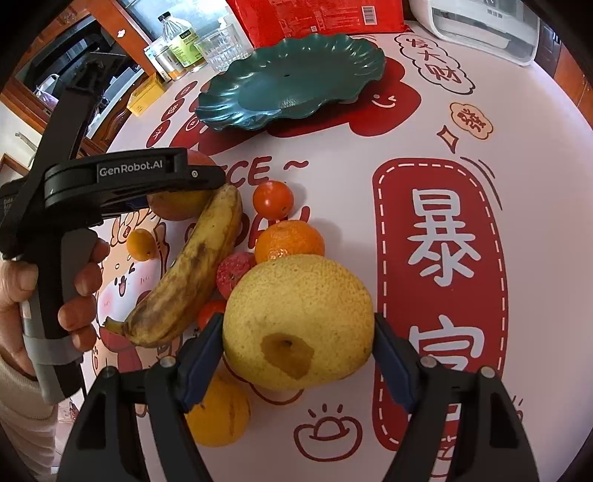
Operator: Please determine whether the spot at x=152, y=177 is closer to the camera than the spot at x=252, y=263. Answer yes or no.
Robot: Yes
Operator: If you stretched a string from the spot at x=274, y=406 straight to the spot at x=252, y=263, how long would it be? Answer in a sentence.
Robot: Measured point to point, the spot at x=274, y=406 and the spot at x=252, y=263 are 97 millimetres apart.
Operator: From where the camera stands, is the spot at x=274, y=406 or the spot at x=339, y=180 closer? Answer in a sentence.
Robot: Of the spot at x=274, y=406 and the spot at x=339, y=180, the lower depth value goes to the spot at x=274, y=406.
